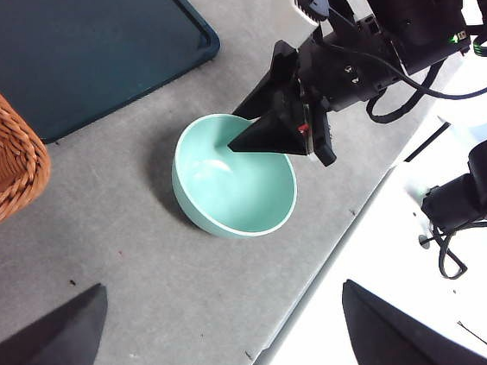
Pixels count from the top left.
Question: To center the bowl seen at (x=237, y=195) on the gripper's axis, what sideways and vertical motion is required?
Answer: Right by 1.1 cm and down by 6.6 cm.

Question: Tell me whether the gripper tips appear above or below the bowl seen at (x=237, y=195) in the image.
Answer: Below.

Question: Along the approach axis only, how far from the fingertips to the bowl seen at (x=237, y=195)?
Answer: 27.0 cm.

